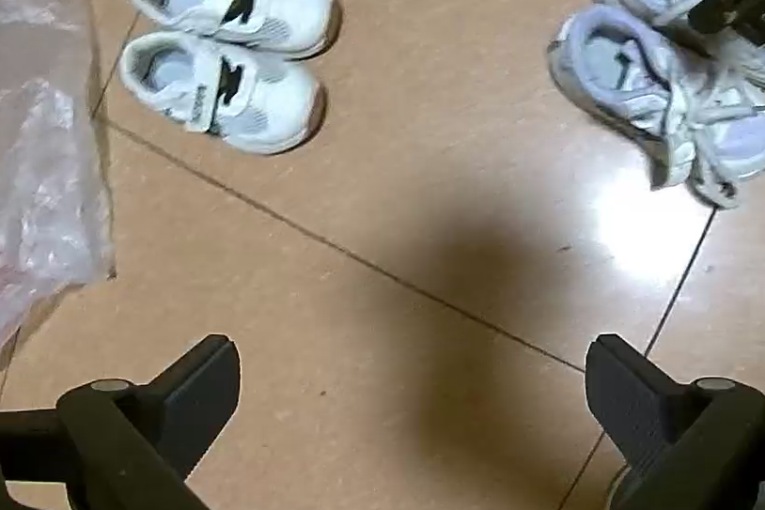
**Question:** Camera stays still; the white shoe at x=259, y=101 moves. Right or left to be horizontally centred?
**Answer:** right

**Question:** Is the white shoe more than 100 mm wide from edge to edge? True or false?
**Answer:** false

